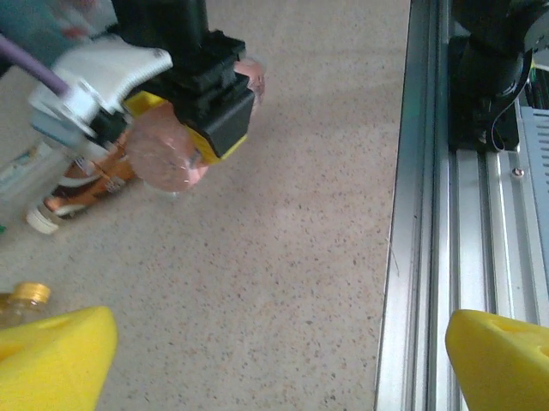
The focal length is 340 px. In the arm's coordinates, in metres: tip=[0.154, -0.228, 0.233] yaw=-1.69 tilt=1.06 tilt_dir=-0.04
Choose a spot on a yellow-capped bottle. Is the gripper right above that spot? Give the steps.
Yellow-capped bottle: pixel (21, 300)
Spot straight below the gripper: (317, 390)
Error right in the picture ≈ -0.274 m
Error up in the picture ≈ 0.072 m
Picture right, in the arm's axes = (cos(yaw), sin(yaw)) = (cos(-1.69), sin(-1.69)) = (-0.119, -0.993)
Picture up, in the arm's axes = (-sin(yaw), cos(yaw)) = (0.993, -0.119)
Move = error right * picture right + error up * picture up = -0.274 * (-0.119, -0.993) + 0.072 * (0.993, -0.119) = (0.104, 0.264) m
Target = tip + move = (0.154, -0.228) + (0.104, 0.264) = (0.258, 0.036) m
Distance to move = sqrt(0.104^2 + 0.264^2) = 0.284 m
Lined up (within 0.02 m)? 0.284 >= 0.02, so no
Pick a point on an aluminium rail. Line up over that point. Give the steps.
Aluminium rail: pixel (429, 213)
Spot straight below the gripper: (317, 390)
Error right in the picture ≈ 0.125 m
Error up in the picture ≈ 0.160 m
Picture right, in the arm's axes = (cos(yaw), sin(yaw)) = (cos(-1.69), sin(-1.69)) = (-0.119, -0.993)
Picture up, in the arm's axes = (-sin(yaw), cos(yaw)) = (0.993, -0.119)
Move = error right * picture right + error up * picture up = 0.125 * (-0.119, -0.993) + 0.160 * (0.993, -0.119) = (0.144, -0.143) m
Target = tip + move = (0.154, -0.228) + (0.144, -0.143) = (0.298, -0.371) m
Distance to move = sqrt(0.144^2 + (-0.143)^2) = 0.203 m
Lined up before moving (within 0.02 m)? 0.203 >= 0.02, so no
